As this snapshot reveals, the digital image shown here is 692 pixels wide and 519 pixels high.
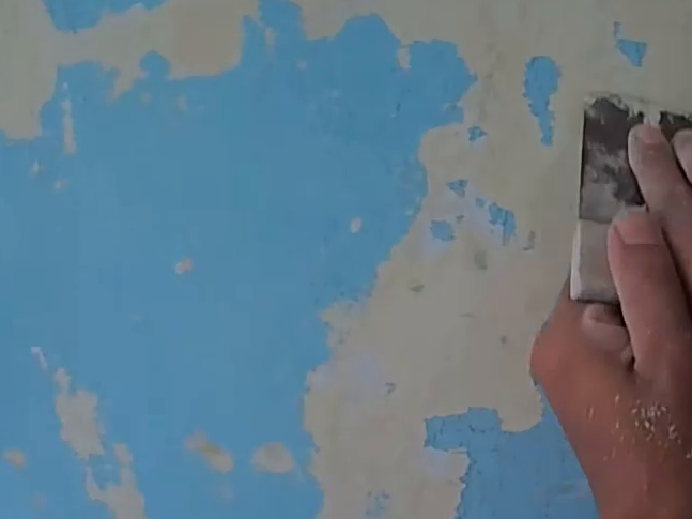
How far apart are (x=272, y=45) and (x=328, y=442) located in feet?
0.652

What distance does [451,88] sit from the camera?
0.971 feet

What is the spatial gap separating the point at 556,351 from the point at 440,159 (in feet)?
0.375

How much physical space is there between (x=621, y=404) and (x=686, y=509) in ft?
0.152

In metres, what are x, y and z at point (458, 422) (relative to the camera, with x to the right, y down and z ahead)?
(0.057, 0.082, 0.321)

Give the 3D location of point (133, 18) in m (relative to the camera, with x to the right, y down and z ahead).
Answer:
(-0.108, -0.123, 0.301)

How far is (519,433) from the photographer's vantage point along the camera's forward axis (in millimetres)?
319

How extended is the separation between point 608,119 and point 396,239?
113 mm

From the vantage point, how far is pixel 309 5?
29.3cm

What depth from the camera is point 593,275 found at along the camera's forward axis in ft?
0.759

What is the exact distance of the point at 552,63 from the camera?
288 mm

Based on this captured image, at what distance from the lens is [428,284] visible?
12.28 inches

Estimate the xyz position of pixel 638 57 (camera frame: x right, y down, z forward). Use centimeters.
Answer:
(13.0, -10.3, 28.2)

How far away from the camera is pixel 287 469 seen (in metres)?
0.334

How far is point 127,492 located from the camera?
1.138 ft

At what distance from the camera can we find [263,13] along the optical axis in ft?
0.971
